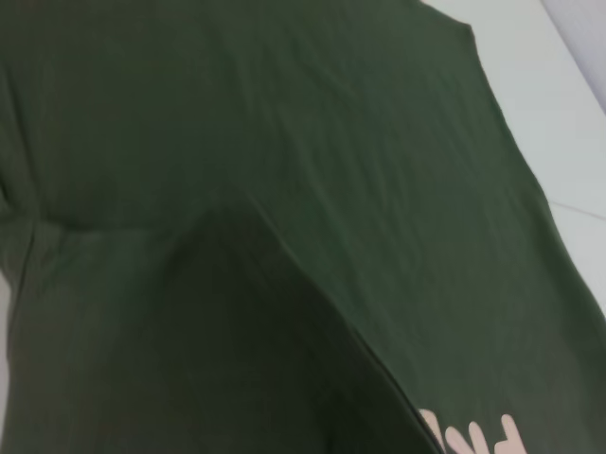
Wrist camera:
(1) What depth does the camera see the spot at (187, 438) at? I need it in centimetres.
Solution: ~23.9cm
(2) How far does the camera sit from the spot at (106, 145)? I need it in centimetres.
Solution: ~29.2cm
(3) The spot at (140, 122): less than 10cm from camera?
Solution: no
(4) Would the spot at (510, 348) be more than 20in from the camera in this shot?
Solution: no
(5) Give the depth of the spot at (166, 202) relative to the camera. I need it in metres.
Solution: ~0.294m
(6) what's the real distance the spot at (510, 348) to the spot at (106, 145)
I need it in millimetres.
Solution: ~299mm
